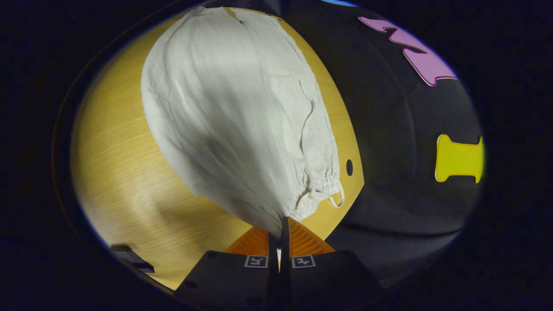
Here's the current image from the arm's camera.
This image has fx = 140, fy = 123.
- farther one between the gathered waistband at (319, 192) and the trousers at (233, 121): The gathered waistband.
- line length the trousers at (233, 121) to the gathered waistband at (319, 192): 204 mm.
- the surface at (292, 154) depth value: 214 mm.
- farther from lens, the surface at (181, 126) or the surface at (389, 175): The surface at (389, 175).
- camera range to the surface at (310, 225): 243 mm.
